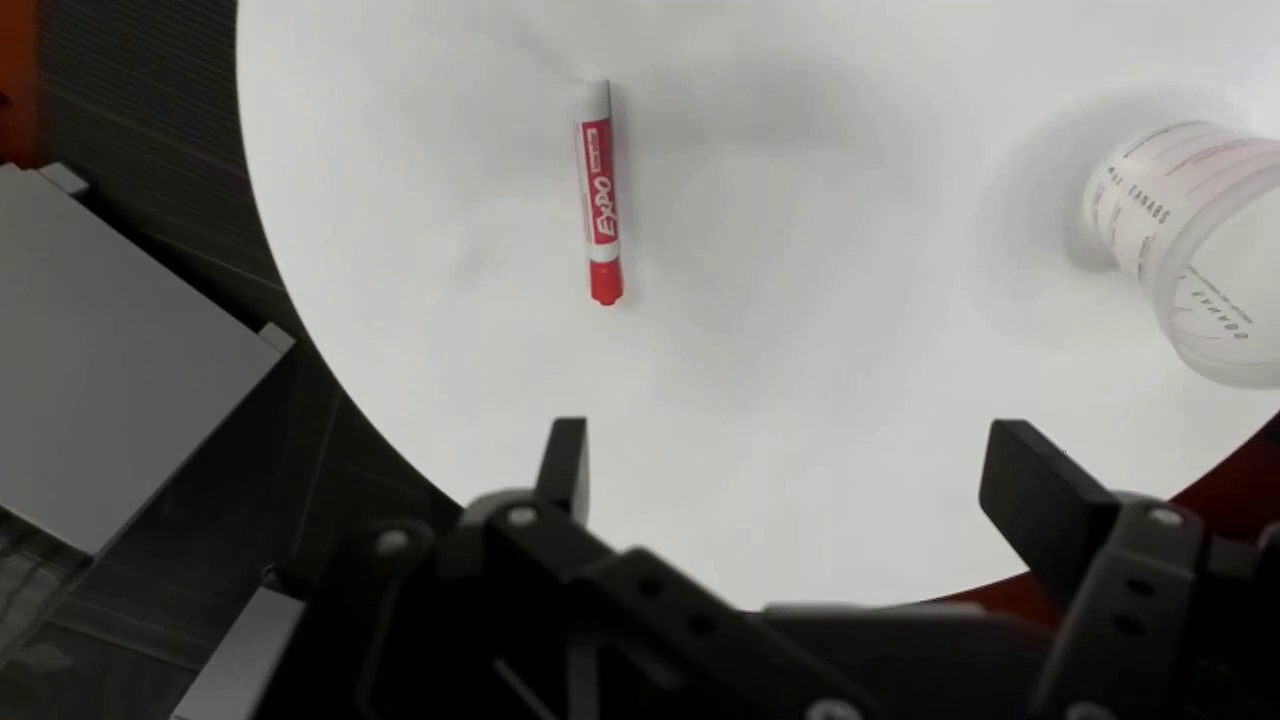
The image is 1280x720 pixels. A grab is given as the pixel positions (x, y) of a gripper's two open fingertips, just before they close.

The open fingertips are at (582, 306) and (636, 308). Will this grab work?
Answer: No

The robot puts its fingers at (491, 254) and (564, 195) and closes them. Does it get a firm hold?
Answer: No

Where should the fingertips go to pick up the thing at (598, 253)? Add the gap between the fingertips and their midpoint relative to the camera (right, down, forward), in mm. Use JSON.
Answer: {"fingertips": [[568, 201], [637, 198]], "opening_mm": 38, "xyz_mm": [-24, -89, 401]}

